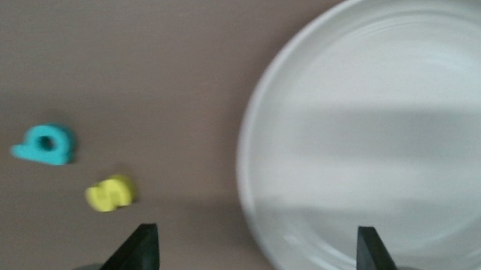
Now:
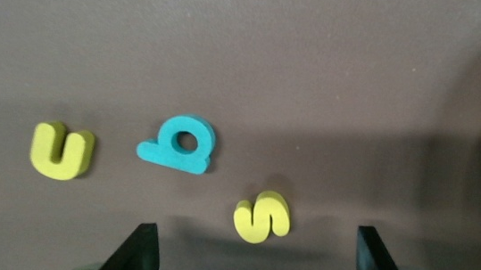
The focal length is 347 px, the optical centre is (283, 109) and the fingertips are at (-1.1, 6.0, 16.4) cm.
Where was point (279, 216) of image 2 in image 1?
[123, 192]
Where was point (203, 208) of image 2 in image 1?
[64, 187]
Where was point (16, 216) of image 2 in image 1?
out of view
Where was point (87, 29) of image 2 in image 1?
out of view
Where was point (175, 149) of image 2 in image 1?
[38, 148]
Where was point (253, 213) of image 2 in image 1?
[103, 191]
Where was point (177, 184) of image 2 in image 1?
[42, 172]
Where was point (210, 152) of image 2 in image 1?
[66, 150]
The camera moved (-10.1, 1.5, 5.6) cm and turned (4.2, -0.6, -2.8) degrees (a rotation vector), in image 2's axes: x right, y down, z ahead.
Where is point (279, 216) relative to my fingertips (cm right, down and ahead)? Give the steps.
Same point in image 1: (123, 192)
Lens distortion: small
Without the rotation = (123, 192) rotated by (-4.2, 0.6, 2.8) degrees = (120, 211)
Shift in x = 120 - 279 = -159 px
Pixels from centre = 120 - 283 = -163 px
Depth = (focal length * move right - pixels from centre * move ahead) / shift = (347 * (-10.1) - (-163) * 5.6) / (-159) = (-3504.7 - (-912.8)) / (-159) = -2591.9 / (-159) = 16.3 cm
Right of the camera = (x - centre x) * depth / focal length = (279 - 283) * 16.3 / 347 = -0.2 cm
Down from the camera = (y - centre y) * depth / focal length = (216 - 109) * 16.3 / 347 = 5.0 cm
From the fingertips = (right, down, depth) - fingertips = (-0.2, 5.0, 16.3) - (-1.1, 6.0, 16.4) = (0.9, -1.0, -0.1) cm
Between the fingers? yes
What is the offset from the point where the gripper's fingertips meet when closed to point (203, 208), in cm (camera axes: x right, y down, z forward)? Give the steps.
Same point in image 1: (64, 187)
Lens distortion: small
Without the rotation = (64, 187) rotated by (-4.2, 0.6, 2.8) degrees = (61, 203)
Shift in x = 61 - 203 = -142 px
Pixels from centre = 61 - 283 = -222 px
Depth = (focal length * move right - pixels from centre * move ahead) / shift = (347 * (-10.1) - (-222) * 5.6) / (-142) = (-3504.7 - (-1243.2)) / (-142) = -2261.5 / (-142) = 15.9 cm
Right of the camera = (x - centre x) * depth / focal length = (203 - 283) * 15.9 / 347 = -3.7 cm
Down from the camera = (y - centre y) * depth / focal length = (208 - 109) * 15.9 / 347 = 4.5 cm
From the fingertips = (right, down, depth) - fingertips = (-3.7, 4.5, 15.9) - (-1.1, 6.0, 16.4) = (-2.6, -1.5, -0.5) cm
Between the fingers? maybe
